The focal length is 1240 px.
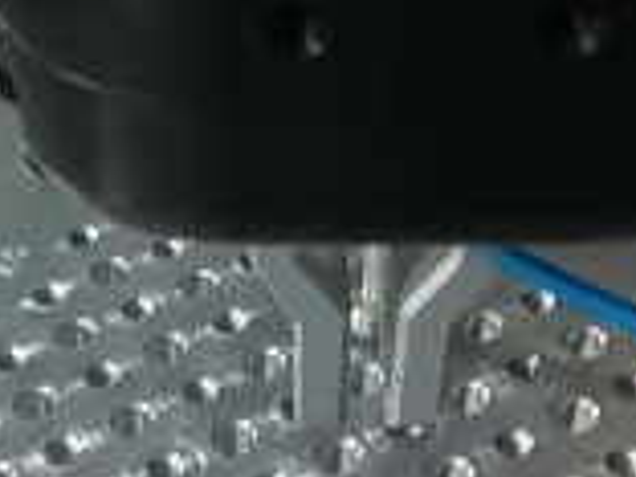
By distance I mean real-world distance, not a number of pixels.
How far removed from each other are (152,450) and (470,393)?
2.42 inches

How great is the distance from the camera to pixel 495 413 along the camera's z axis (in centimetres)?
23.0

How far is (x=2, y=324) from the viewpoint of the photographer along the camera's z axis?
0.253 meters

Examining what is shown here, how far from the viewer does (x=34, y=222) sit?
0.278 meters

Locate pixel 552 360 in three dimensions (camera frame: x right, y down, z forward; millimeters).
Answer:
(45, 24, 241)

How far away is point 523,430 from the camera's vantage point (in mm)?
227

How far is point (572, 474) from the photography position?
8.59 inches

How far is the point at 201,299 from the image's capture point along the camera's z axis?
10.17 inches

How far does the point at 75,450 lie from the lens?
225 millimetres

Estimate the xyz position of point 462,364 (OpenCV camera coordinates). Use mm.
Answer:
(28, 25, 241)

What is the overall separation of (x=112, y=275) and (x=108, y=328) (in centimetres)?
2.0

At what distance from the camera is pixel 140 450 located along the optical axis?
0.224m

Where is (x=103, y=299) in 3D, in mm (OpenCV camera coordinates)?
(-45, 13, 258)

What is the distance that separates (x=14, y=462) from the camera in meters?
0.222
